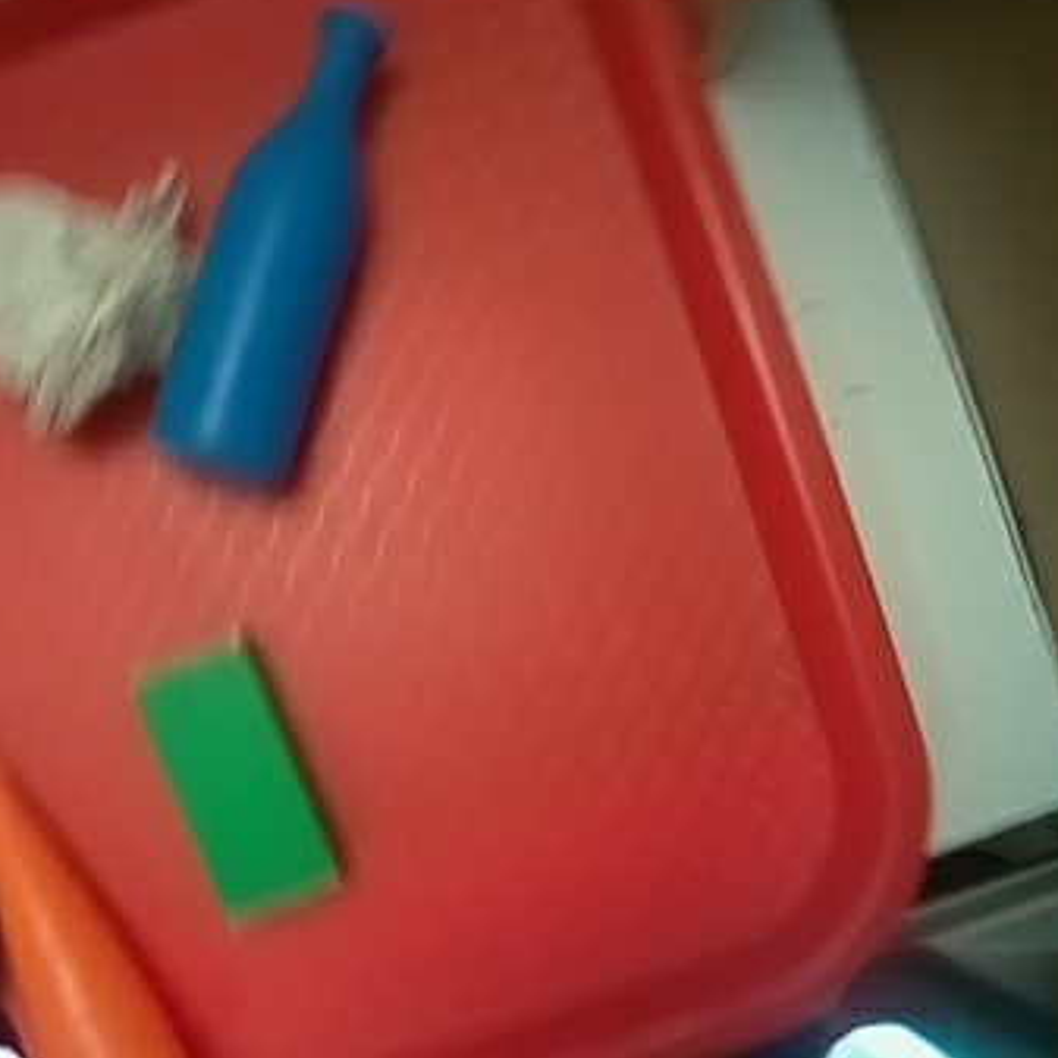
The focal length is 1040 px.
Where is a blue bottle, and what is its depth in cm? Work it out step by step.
Position in the image: (262, 296)
Endpoints: (213, 220), (352, 262)
Span in the image = √((352 - 213)² + (262 - 220)²) = 145 px
True span ≈ 3.4 cm
Distance = focal length · true span / span in the image = 1040 · 3.4 / 145 = 24.4 cm
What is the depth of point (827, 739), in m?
0.260
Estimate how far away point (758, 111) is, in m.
0.261
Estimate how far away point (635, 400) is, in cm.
26.0
